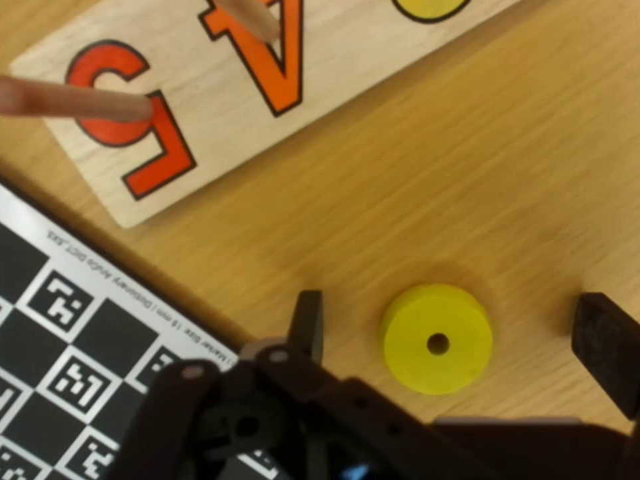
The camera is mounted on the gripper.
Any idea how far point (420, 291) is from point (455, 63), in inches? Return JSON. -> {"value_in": 2.7}
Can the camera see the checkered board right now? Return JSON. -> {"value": true}
